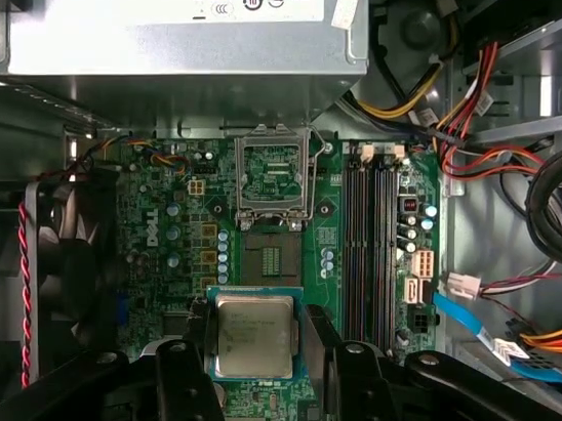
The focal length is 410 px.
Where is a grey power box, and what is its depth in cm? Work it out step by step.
Pixel: (181, 28)
Edges: (9, 30), (366, 30)
Apparent size = 366 - 9 = 357 px
True size ≈ 12.8 cm
Distance = focal length · true size / apparent size = 410 · 12.8 / 357 = 14.7 cm
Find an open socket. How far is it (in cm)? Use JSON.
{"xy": [271, 261], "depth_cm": 28.6}
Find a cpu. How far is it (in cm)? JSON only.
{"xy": [255, 334], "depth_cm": 15.8}
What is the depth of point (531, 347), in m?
0.266
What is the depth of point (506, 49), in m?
0.239
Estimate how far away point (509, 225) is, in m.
0.301
